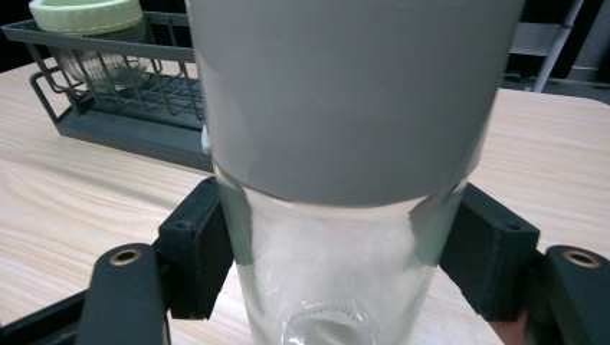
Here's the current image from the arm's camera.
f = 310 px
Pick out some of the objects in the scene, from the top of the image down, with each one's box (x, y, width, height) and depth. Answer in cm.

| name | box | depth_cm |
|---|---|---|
| glass jar | [30, 0, 120, 92] | 25.4 |
| dark gray metal rack | [3, 13, 208, 158] | 28.8 |

